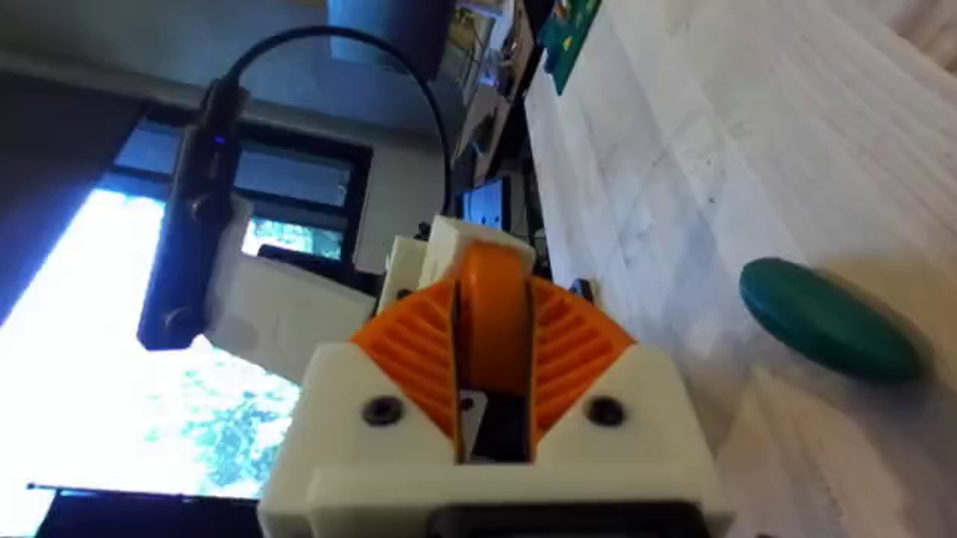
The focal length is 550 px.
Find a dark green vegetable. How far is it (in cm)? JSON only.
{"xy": [830, 316], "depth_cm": 21.5}
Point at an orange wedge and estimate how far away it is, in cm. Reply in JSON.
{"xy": [494, 317], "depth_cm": 15.1}
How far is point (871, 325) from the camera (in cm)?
20.5
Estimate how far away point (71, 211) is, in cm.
263.0
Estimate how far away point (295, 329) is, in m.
0.281
